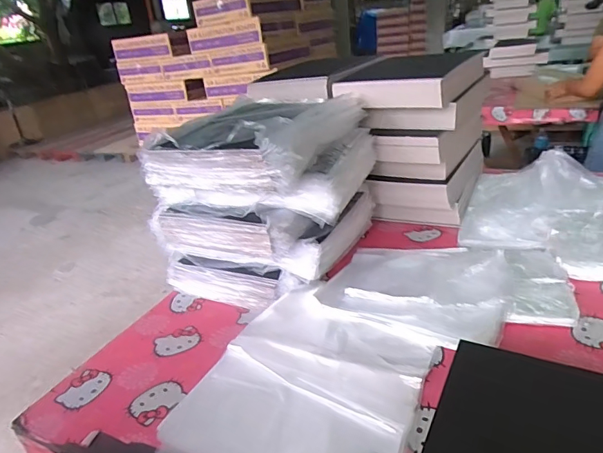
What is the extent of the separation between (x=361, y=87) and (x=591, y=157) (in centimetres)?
135.5

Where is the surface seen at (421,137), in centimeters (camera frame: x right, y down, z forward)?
(27.1, -20.0, 99.8)

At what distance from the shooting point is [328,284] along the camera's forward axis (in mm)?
888

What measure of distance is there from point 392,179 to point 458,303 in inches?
16.62

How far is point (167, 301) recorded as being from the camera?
956mm

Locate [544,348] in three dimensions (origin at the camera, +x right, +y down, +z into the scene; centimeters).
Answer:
(37.8, 19.0, 68.8)

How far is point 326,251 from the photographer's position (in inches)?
33.52

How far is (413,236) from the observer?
1.089 m

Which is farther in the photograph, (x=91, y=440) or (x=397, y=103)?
(x=397, y=103)

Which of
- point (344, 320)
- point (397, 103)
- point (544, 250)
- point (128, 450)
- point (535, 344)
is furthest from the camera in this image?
point (397, 103)

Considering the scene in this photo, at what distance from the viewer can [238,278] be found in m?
0.905

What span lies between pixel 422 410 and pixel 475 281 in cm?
29.8

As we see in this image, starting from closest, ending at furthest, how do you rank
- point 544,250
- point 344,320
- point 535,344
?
point 535,344 < point 344,320 < point 544,250

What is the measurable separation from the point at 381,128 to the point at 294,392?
0.649 meters

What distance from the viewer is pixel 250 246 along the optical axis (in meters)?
0.834

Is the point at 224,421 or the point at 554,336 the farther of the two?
the point at 554,336

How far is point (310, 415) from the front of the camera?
0.617 metres

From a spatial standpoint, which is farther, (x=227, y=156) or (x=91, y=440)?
(x=227, y=156)

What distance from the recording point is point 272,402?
2.116ft

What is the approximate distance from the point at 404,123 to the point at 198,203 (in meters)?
0.498

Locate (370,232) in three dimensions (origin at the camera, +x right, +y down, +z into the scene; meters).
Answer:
(0.177, 0.016, 1.129)

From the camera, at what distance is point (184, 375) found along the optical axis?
73.9 centimetres

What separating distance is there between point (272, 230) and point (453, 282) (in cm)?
34.9
